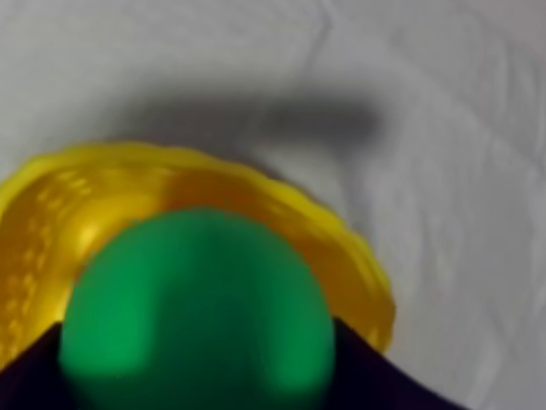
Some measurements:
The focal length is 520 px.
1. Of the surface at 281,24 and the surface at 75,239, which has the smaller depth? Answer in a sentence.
Measured from the camera, the closer of the surface at 281,24 and the surface at 75,239 is the surface at 75,239.
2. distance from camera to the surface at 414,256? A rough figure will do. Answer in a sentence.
The camera is separated from the surface at 414,256 by 0.32 meters.
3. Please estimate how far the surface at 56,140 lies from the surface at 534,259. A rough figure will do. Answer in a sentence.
The actual distance between the surface at 56,140 and the surface at 534,259 is close to 0.33 meters.
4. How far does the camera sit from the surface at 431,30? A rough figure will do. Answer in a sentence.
Seen from the camera, the surface at 431,30 lies at a depth of 0.33 meters.
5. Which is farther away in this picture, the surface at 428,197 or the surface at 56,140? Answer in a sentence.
Measured from the camera, the farther of the surface at 428,197 and the surface at 56,140 is the surface at 428,197.
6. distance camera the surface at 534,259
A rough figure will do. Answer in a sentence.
Measured from the camera, the surface at 534,259 is 0.35 meters away.
